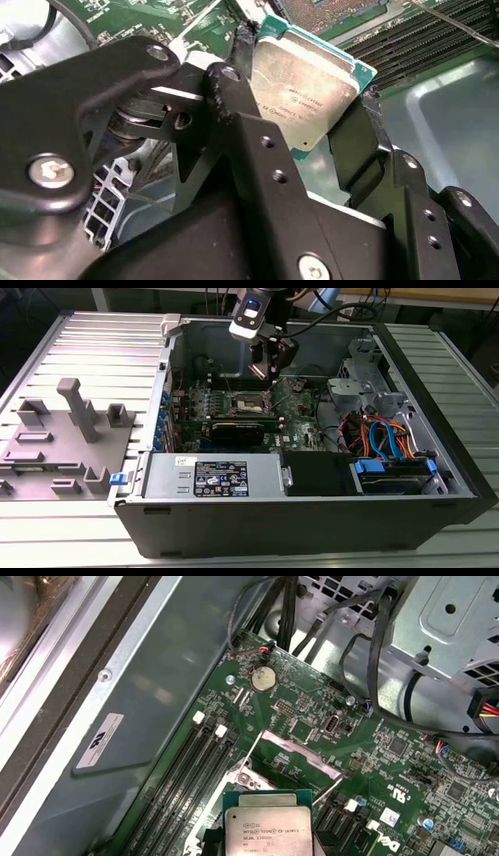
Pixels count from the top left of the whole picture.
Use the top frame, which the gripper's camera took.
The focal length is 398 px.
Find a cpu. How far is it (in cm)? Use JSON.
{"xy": [304, 89], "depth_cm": 14.5}
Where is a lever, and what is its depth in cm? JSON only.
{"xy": [460, 26], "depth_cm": 19.8}
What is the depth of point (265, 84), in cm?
14.5
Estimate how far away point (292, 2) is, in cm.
23.1
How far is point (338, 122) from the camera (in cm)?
15.3
